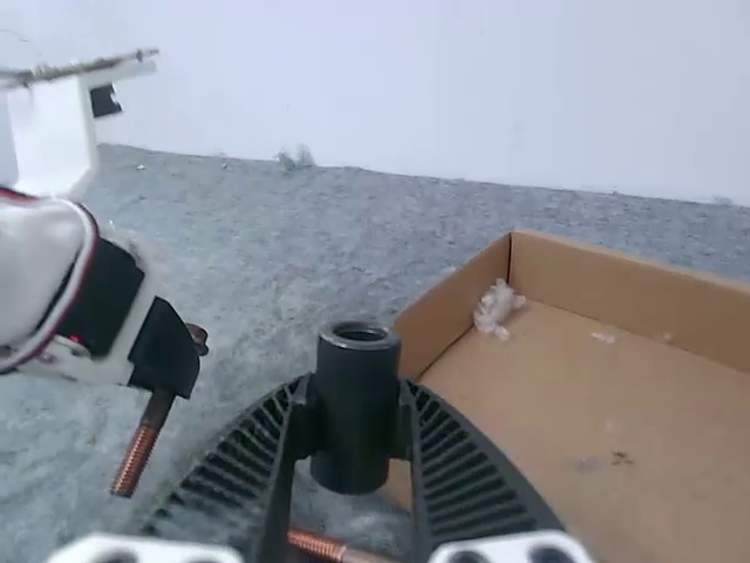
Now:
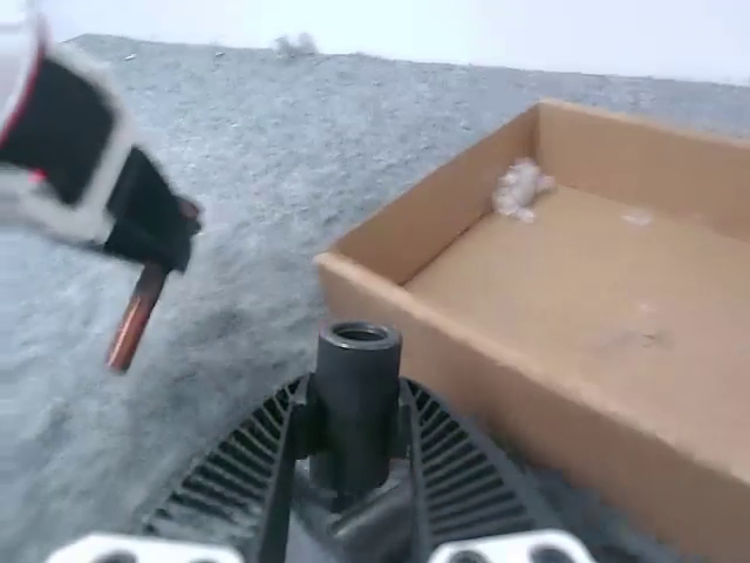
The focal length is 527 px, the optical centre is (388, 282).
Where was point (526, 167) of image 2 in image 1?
[503, 288]
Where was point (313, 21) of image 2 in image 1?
[311, 139]
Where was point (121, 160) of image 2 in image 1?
[146, 310]
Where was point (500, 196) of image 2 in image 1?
[480, 315]
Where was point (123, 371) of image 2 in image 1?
[127, 494]
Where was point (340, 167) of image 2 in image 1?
[335, 280]
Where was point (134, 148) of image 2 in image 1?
[157, 297]
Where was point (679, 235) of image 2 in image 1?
[643, 353]
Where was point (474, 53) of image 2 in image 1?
[457, 169]
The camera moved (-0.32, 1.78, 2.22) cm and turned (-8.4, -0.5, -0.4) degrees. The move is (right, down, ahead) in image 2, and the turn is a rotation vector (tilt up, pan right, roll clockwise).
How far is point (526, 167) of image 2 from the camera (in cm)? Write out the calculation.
Same point in image 1: (503, 288)
Lens distortion: small
Without the rotation = (503, 288) rotated by (8.4, 0.5, 0.4) degrees = (509, 211)
Shift in y = 211 - 167 = 44 px
Pixels from centre = 211 - 282 = -71 px
Depth = (focal length * move down - pixels from centre * move ahead) / shift = (527 * 1.78 - (-71) * 2.22) / 44 = (938.06 - (-157.62)) / 44 = 1095.68 / 44 = 24.9 cm
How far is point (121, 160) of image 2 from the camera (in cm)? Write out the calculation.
Same point in image 1: (146, 310)
Lens distortion: small
Without the rotation = (146, 310) rotated by (8.4, 0.5, 0.4) degrees = (151, 231)
Shift in y = 231 - 160 = 71 px
Pixels from centre = 231 - 282 = -51 px
Depth = (focal length * move down - pixels from centre * move ahead) / shift = (527 * 1.78 - (-51) * 2.22) / 71 = (938.06 - (-113.22)) / 71 = 1051.28 / 71 = 14.8 cm
